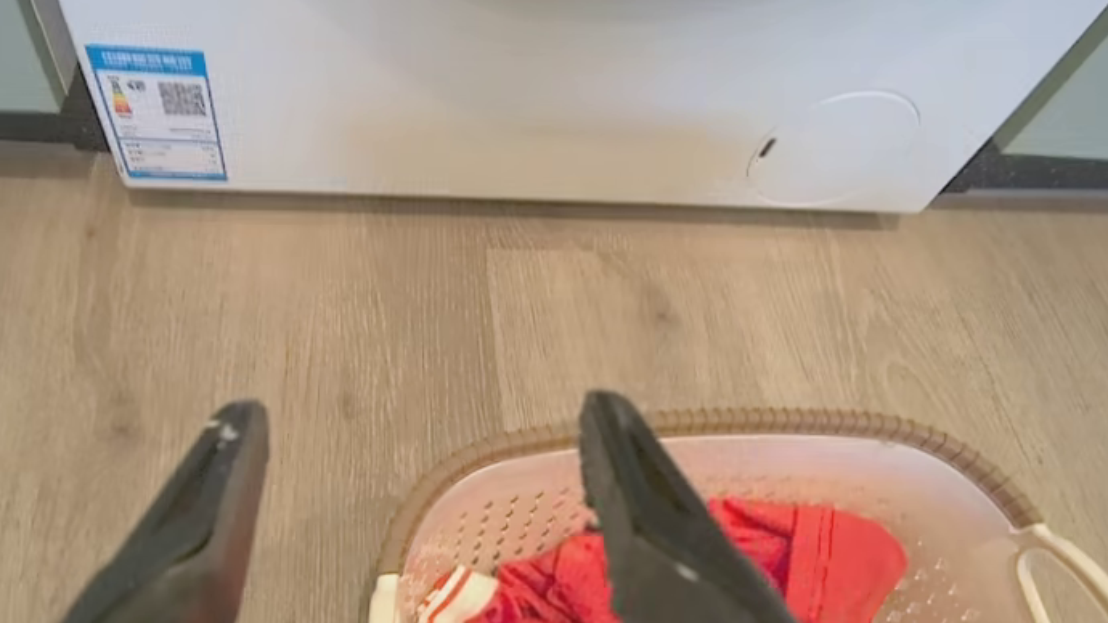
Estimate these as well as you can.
Input: Range to the blue label?
Output: 0.49 m from the camera.
Input: Planning a pinch grasp on the blue label: how wide is it?
Output: I'd say 0.07 m.
